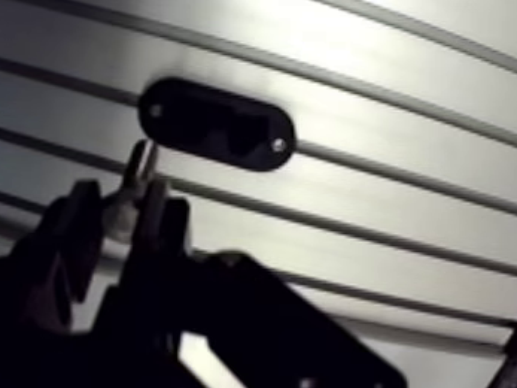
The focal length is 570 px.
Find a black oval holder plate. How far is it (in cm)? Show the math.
Location: (207, 123)
Edge pixels: (138, 103), (295, 146)
Apparent size = sqrt((295 - 138)^2 + (146 - 103)^2) = 163 px
Actual size: about 10.5 cm
Depth = focal length * actual size / apparent size = 570 * 10.5 / 163 = 36.7 cm
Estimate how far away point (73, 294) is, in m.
0.146
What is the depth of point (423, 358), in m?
0.428
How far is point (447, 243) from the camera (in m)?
0.403
